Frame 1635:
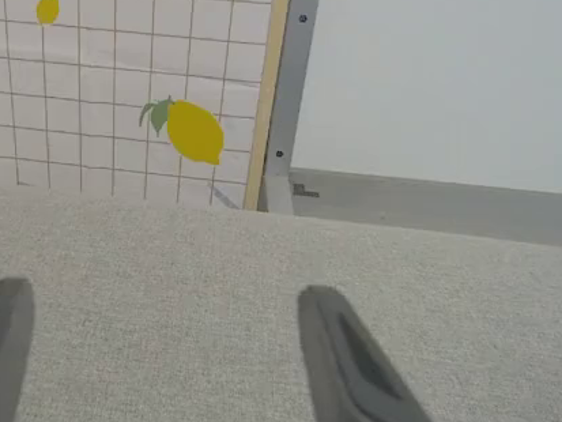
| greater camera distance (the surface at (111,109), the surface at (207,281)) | The surface at (111,109) |
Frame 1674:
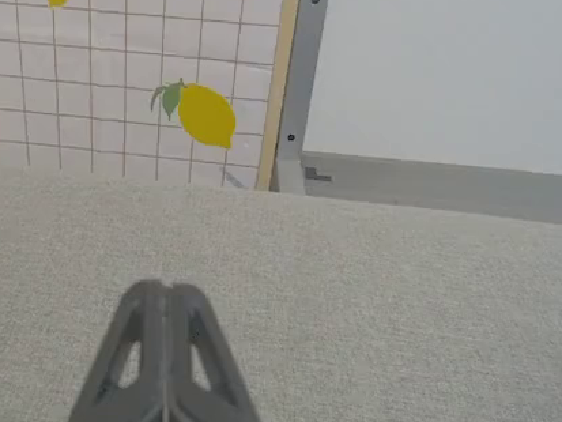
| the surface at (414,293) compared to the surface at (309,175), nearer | The surface at (414,293) |
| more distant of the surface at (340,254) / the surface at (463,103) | The surface at (463,103) |
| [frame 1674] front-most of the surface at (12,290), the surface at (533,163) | The surface at (12,290) |
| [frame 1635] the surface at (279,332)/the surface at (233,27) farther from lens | The surface at (233,27) |
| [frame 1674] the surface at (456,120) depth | 1.17 m |
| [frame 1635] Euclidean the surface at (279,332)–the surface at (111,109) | 0.67 m |
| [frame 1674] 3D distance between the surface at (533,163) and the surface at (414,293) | 0.91 m |
